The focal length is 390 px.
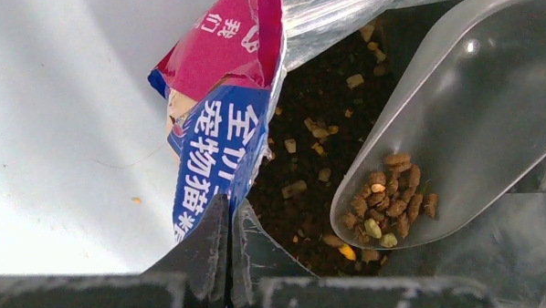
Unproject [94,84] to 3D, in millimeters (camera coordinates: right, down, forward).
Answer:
(-190, -74, 400)

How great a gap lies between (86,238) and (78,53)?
0.200 m

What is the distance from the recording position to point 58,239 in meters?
0.409

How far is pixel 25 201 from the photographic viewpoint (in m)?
0.401

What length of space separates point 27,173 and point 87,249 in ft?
0.342

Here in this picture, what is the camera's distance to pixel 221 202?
13.1cm

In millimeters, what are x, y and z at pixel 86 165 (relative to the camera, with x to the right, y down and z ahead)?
(-202, 12, 406)

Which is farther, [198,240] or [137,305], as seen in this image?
[198,240]

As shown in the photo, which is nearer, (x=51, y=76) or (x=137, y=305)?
(x=137, y=305)

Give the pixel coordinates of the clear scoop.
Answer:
(487, 84)

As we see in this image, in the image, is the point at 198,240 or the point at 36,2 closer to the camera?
the point at 198,240

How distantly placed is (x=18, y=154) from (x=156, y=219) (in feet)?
0.536

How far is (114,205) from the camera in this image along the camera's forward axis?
0.413 m

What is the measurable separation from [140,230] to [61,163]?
0.111 m

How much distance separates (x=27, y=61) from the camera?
389mm

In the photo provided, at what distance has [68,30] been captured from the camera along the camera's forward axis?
392mm

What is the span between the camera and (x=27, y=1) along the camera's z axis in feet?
1.262

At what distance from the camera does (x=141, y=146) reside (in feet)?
1.349
